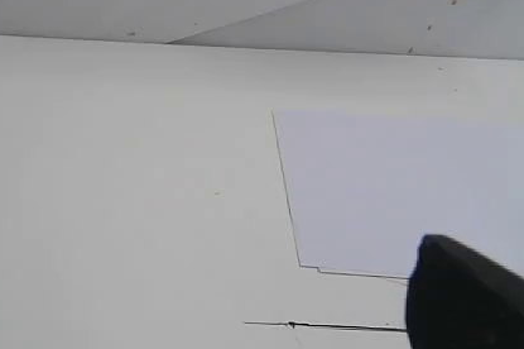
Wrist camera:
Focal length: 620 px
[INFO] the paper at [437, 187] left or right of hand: right
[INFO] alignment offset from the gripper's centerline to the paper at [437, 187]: right by 19.8 cm; down by 13.6 cm
